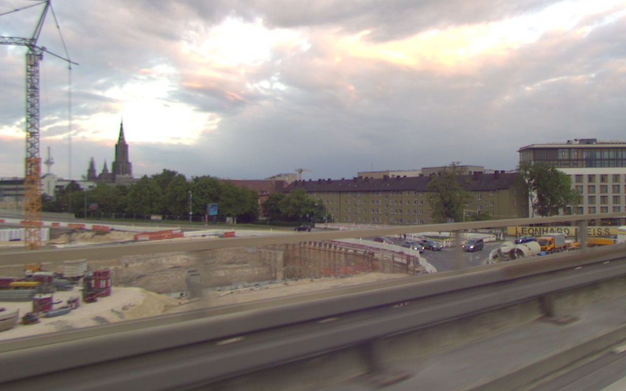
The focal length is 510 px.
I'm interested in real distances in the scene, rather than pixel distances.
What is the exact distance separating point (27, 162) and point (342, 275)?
42.3 m

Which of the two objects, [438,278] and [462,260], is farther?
[462,260]

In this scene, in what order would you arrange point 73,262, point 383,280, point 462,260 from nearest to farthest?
point 383,280 → point 73,262 → point 462,260

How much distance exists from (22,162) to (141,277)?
970 inches

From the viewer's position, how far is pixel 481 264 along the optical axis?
67050 mm

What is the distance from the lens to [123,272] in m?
82.9

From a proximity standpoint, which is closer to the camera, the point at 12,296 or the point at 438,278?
the point at 12,296

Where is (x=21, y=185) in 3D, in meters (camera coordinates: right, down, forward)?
(-35.45, -1.18, 66.98)

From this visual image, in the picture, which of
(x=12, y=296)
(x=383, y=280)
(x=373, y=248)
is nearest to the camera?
(x=12, y=296)

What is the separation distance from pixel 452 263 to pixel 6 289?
1969 inches

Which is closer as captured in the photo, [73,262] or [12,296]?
[12,296]

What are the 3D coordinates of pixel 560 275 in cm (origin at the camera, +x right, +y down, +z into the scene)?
(2699, 840, 5338)

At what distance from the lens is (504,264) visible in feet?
209

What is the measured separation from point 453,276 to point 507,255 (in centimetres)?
2076

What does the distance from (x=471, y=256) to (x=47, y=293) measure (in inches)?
2135

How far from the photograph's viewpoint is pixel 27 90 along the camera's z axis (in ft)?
221

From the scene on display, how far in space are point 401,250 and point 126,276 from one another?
4243 cm

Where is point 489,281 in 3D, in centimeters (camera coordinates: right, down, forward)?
(1940, 905, 5450)

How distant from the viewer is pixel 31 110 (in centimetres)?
6739

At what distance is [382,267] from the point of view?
2864 inches

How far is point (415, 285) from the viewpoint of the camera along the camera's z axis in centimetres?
6264

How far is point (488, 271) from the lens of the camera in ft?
201

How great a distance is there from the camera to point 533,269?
110 feet
